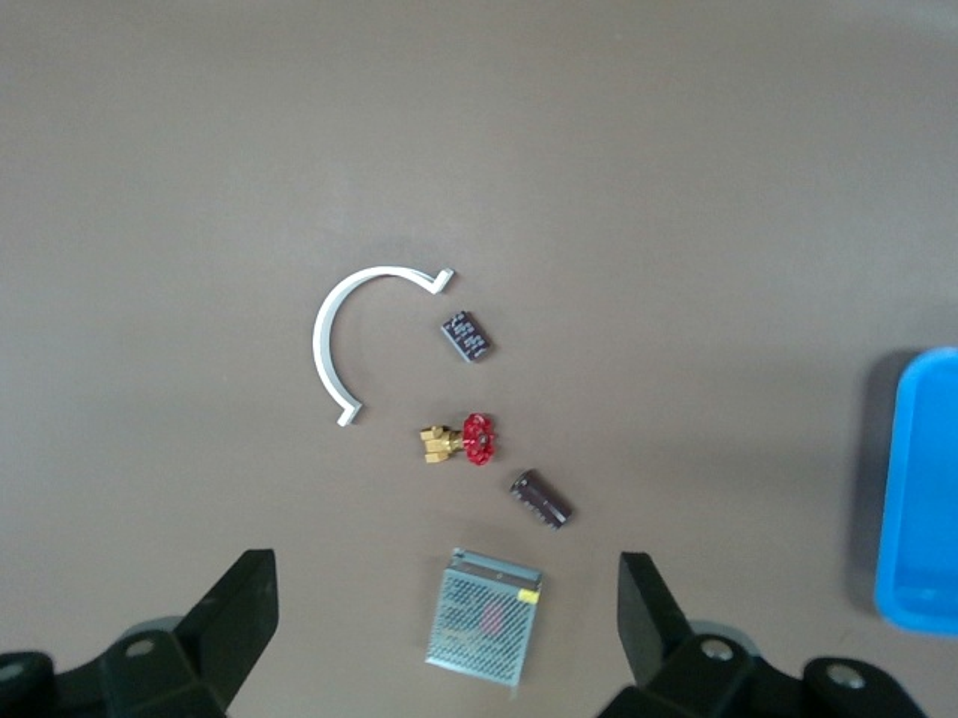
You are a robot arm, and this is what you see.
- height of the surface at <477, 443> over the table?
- 1.8 in
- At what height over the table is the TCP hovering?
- 17.3 in
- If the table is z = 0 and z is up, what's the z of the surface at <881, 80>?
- 0.0 in
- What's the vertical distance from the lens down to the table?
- 23.3 in
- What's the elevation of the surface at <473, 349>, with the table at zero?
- 0.9 in
